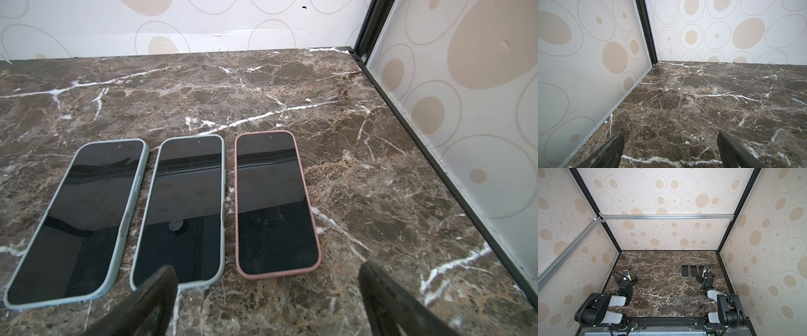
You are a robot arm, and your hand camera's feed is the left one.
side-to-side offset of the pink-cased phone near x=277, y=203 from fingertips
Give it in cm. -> Right: 1.0 centimetres.
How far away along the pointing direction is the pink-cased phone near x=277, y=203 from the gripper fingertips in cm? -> 8.8 centimetres.
